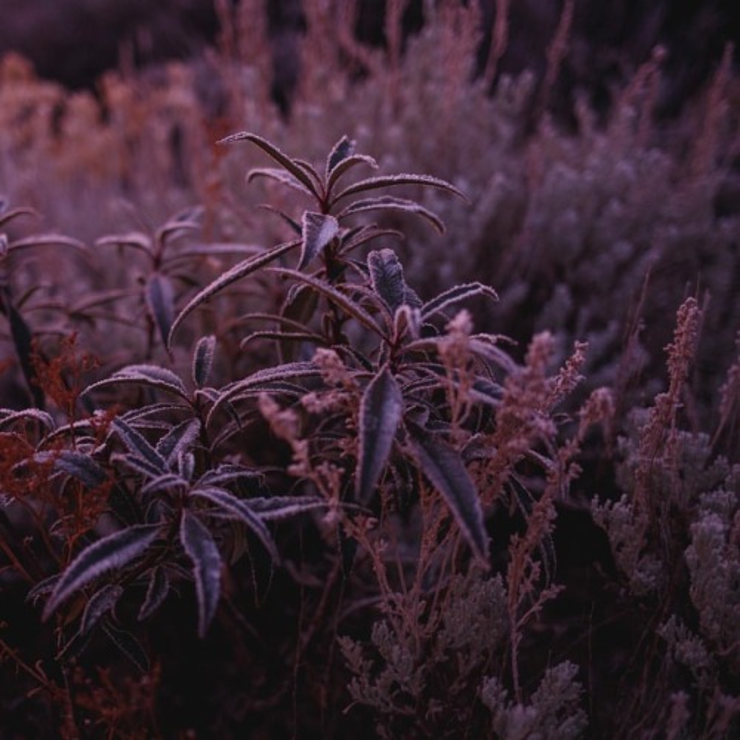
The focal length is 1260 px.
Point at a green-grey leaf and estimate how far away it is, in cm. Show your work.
Position in the image: (376, 431)
Edges: (363, 502), (388, 369)
Size in pixels = √((388 − 363)² + (502 − 369)²) = 135 px
Real size ≈ 7.5 cm
Depth = focal length × real size / size in pixels = 1260 × 7.5 / 135 = 70.0 cm
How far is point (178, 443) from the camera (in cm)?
81.4
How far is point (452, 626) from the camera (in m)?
0.819
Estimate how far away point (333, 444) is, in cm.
85.0
